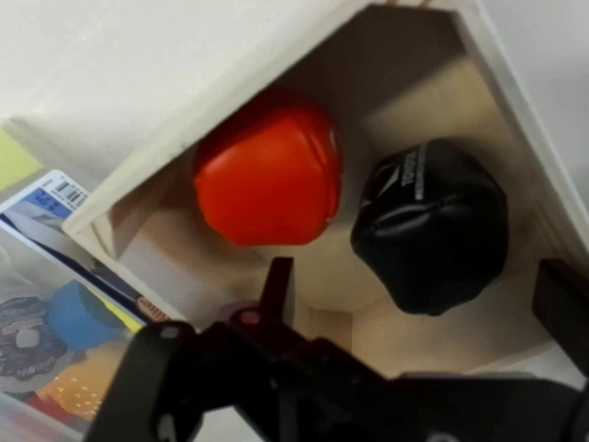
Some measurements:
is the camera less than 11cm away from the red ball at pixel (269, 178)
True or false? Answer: false
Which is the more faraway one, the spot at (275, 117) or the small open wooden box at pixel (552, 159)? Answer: the spot at (275, 117)
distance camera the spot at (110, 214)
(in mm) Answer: 138mm
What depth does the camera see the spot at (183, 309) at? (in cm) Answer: 16.3cm
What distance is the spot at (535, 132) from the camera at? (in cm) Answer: 11.3cm
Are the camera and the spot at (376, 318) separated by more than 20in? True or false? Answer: false
